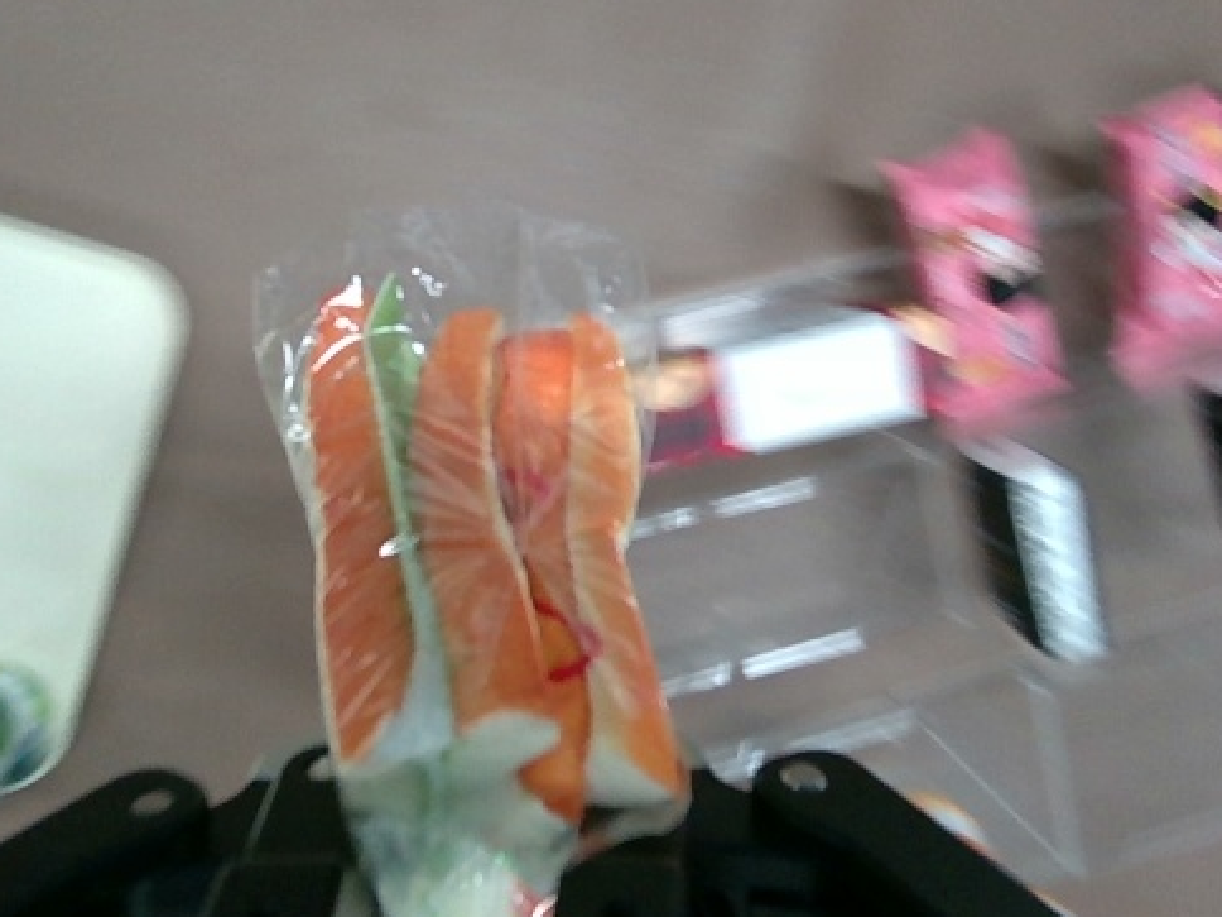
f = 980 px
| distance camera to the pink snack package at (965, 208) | 44.3 centimetres |
